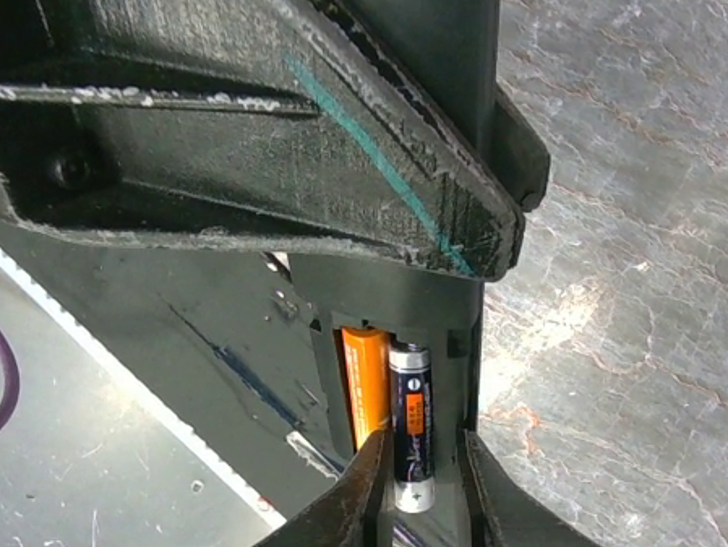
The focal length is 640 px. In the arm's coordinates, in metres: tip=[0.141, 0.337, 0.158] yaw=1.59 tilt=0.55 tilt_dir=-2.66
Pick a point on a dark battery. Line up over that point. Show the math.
Dark battery: at (412, 427)
Where the gripper would land: (423, 440)
Offset right in the picture ≈ -0.001 m
Offset up in the picture ≈ 0.007 m
Picture right, in the arm's axes = (cos(yaw), sin(yaw)) = (cos(1.59), sin(1.59)) = (-0.019, 1.000)
Picture up, in the arm's axes = (-sin(yaw), cos(yaw)) = (-1.000, -0.019)
Move = offset right * picture right + offset up * picture up = -0.001 * (-0.019, 1.000) + 0.007 * (-1.000, -0.019) = (-0.007, -0.001) m
New position = tip + move = (0.141, 0.337) + (-0.007, -0.001) = (0.134, 0.336) m
Length of the move = sqrt((-0.007)^2 + (-0.001)^2) = 0.007 m
Lined up to begin with (within 0.02 m)? 0.007 < 0.02, so yes
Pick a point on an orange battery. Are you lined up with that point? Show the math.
Orange battery: at (362, 387)
Where the gripper would land: (423, 440)
Offset right in the picture ≈ -0.011 m
Offset up in the picture ≈ 0.016 m
Picture right, in the arm's axes = (cos(yaw), sin(yaw)) = (cos(1.59), sin(1.59)) = (-0.019, 1.000)
Picture up, in the arm's axes = (-sin(yaw), cos(yaw)) = (-1.000, -0.019)
Move = offset right * picture right + offset up * picture up = -0.011 * (-0.019, 1.000) + 0.016 * (-1.000, -0.019) = (-0.016, -0.011) m
New position = tip + move = (0.141, 0.337) + (-0.016, -0.011) = (0.125, 0.326) m
Length of the move = sqrt((-0.016)^2 + (-0.011)^2) = 0.019 m
Lined up (within 0.02 m)? 0.019 < 0.02, so yes
